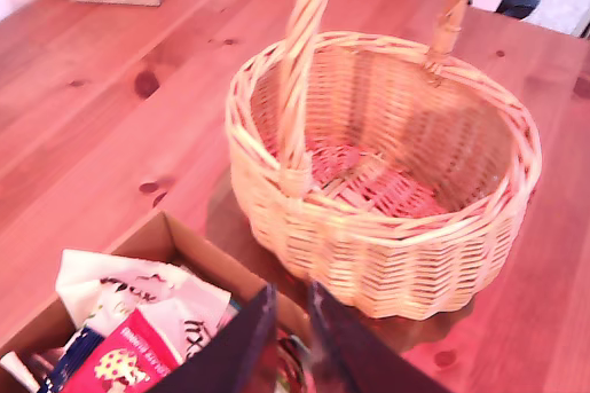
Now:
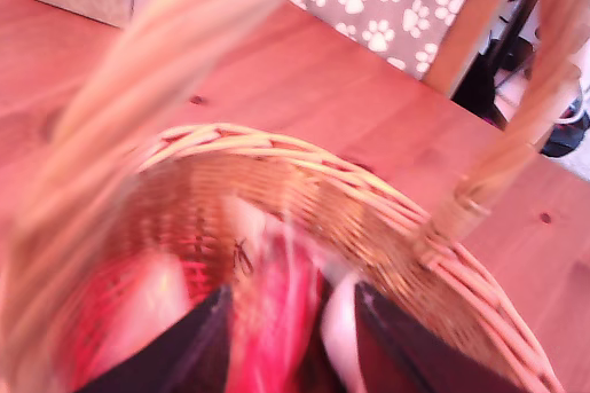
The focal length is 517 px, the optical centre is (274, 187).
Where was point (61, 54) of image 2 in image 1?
[121, 36]
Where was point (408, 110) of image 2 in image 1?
[383, 5]
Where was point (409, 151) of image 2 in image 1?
[392, 35]
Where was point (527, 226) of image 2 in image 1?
[489, 61]
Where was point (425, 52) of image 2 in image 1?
out of view
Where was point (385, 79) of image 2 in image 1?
out of view
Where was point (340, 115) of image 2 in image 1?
[335, 23]
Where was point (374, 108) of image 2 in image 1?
[358, 11]
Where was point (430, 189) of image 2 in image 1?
hidden
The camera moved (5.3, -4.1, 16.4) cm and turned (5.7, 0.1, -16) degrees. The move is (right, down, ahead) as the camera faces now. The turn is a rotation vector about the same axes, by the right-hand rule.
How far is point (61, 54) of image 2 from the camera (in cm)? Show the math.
In image 1: (121, 36)
Lens distortion: small
Corrected for the turn = (121, 36) rotated by (-5.7, -0.1, 16) degrees = (163, 55)
Shift in x = 163 − 61 = 102 px
Pixels from centre = 163 − 274 = -111 px
Depth = (focal length × move right − pixels from centre × move ahead) / shift = (517 × 5.3 − (-111) × 16.4) / 102 = (2740.1 − (-1820.4)) / 102 = 4560.5 / 102 = 44.7 cm
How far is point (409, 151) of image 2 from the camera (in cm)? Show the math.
In image 1: (392, 35)
Lens distortion: small
Corrected for the turn = (392, 35) rotated by (-5.7, -0.1, 16) degrees = (418, 126)
Shift in y = 126 − 151 = -25 px
Pixels from centre = 126 − 187 = -61 px
Depth = (focal length × move down − pixels from centre × move ahead) / shift = (517 × (-4.1) − (-61) × 16.4) / (-25) = (-2119.7 − (-1000.4)) / (-25) = -1119.3 / (-25) = 44.8 cm
